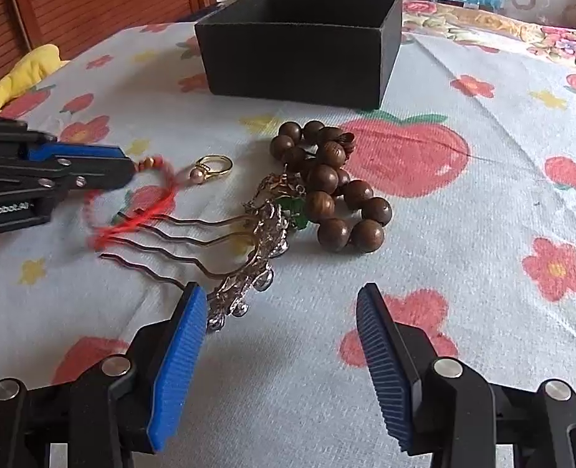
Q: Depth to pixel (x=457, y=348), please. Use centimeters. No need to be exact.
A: 13
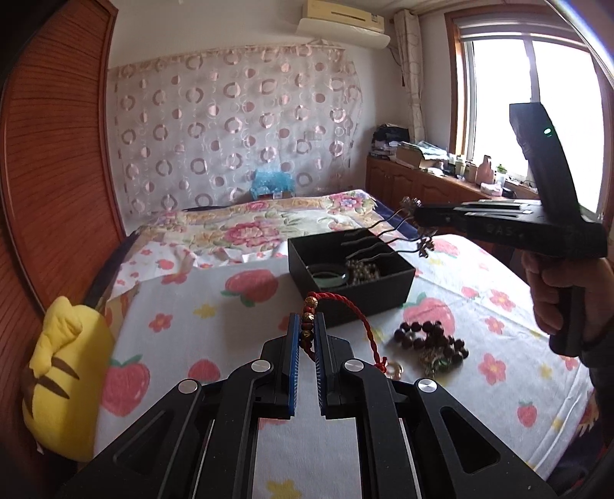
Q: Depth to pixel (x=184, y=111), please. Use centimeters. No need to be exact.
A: 147
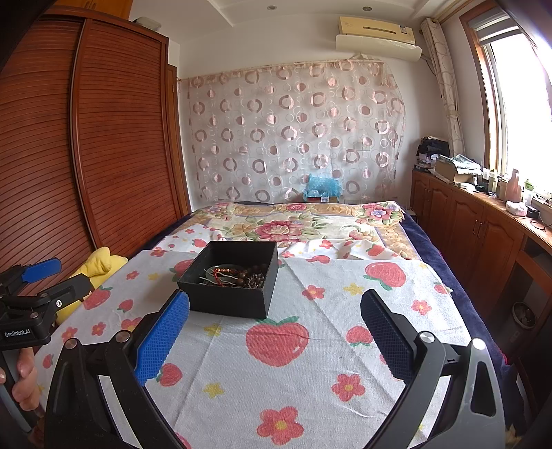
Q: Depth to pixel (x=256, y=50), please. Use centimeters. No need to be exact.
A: 159
